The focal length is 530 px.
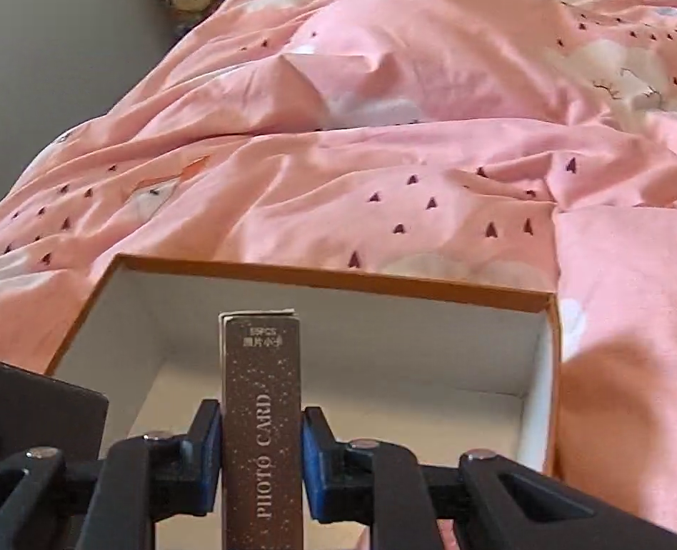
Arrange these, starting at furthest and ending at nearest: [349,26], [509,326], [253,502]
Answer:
1. [349,26]
2. [509,326]
3. [253,502]

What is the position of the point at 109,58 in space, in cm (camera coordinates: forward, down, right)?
(173.7, -81.4, -82.0)

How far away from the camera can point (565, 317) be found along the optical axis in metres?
0.345

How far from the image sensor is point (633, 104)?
0.532 metres

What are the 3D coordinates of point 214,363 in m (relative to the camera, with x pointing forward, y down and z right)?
(0.412, 0.070, -0.097)

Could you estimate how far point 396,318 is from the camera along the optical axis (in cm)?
33.3

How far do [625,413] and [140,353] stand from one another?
0.336 meters

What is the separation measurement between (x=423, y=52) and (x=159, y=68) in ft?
1.695

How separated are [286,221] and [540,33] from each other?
16.54 inches

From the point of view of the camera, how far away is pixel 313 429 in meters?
0.114

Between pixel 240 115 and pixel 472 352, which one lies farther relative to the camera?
pixel 240 115

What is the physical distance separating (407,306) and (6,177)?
1.562m

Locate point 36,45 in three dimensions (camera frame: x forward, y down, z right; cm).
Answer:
(143.7, -77.0, -95.8)

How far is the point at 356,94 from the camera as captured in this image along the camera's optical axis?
2.031 ft

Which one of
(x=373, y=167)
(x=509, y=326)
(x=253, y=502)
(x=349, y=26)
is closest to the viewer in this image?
(x=253, y=502)

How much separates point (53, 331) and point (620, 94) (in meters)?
0.657

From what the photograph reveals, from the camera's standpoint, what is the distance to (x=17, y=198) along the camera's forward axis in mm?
595

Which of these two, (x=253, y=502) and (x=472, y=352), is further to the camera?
(x=472, y=352)

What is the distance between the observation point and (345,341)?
364 millimetres

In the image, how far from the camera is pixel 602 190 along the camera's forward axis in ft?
1.429

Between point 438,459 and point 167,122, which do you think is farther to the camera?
point 167,122

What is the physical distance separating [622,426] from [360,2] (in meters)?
0.610

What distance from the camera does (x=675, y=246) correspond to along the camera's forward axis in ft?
0.976
